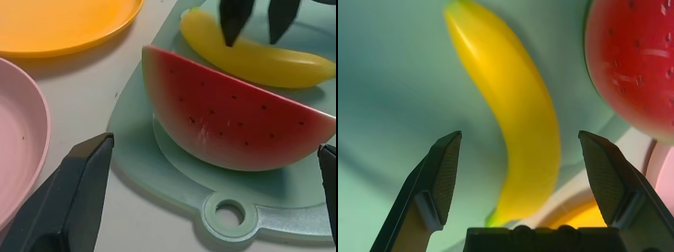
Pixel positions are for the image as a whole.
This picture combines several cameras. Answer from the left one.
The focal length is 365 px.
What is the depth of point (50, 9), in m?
0.34
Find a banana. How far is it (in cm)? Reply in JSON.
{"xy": [260, 58], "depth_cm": 27.5}
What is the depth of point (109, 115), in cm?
26.3
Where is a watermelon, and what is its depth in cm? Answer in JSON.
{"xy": [231, 113], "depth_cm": 20.8}
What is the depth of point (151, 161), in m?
0.23
